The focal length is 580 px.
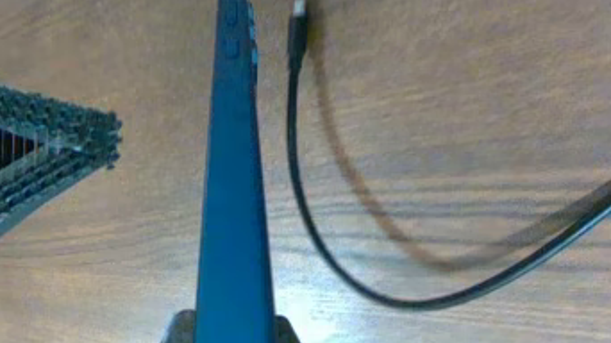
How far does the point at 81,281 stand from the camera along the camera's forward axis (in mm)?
444

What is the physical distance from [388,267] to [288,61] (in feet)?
0.339

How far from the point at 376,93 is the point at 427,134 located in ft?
0.094

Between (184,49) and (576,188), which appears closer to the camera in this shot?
(576,188)

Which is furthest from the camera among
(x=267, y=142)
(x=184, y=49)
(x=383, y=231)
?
(x=184, y=49)

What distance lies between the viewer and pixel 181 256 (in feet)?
1.179

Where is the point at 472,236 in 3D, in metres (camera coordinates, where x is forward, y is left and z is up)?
(0.241, -0.065, -0.025)

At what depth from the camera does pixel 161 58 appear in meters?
0.333

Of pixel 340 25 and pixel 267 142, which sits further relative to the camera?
pixel 267 142

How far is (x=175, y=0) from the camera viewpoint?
12.45 inches

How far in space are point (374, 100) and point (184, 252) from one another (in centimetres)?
16.6

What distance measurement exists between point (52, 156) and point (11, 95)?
1.09 inches

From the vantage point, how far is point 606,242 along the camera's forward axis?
21.2 cm

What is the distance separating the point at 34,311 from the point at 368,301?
36.3 centimetres

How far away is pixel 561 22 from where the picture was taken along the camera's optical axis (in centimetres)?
20.4

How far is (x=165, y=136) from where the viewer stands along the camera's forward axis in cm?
34.6

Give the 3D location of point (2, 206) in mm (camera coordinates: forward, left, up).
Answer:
(183, 100, -12)

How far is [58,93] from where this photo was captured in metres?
0.414

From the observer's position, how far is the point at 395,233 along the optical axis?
262 mm

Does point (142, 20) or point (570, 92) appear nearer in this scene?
point (570, 92)

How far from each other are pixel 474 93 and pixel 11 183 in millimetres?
171

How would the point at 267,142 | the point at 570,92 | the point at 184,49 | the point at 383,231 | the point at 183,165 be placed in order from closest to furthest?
the point at 570,92 < the point at 383,231 < the point at 267,142 < the point at 184,49 < the point at 183,165

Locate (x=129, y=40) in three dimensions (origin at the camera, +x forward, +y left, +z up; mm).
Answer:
(348, 110, 82)
